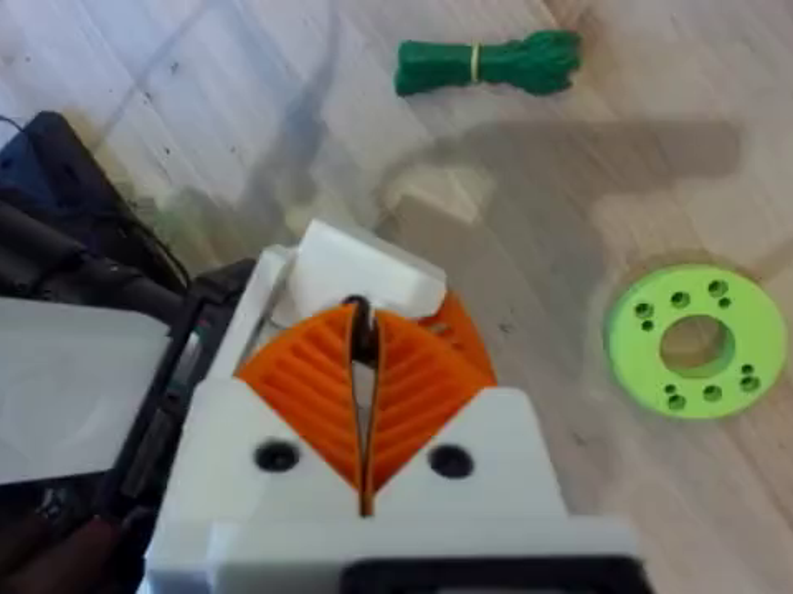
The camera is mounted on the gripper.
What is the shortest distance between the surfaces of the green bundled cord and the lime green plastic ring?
11.1 centimeters

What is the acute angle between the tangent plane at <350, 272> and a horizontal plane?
3°

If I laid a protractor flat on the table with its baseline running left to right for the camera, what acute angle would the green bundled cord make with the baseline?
2°

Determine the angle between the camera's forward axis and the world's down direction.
18°

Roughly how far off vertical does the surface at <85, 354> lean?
25°

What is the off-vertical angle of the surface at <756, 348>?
88°

